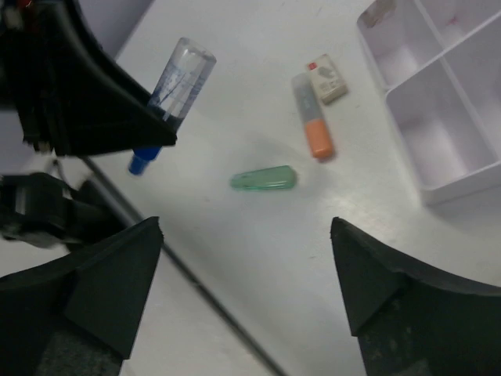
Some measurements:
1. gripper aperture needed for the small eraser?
About 3cm, judging by the image.
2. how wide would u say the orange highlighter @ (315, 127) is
Just about 2cm.
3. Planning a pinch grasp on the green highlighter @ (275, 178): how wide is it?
That'd be about 3cm.
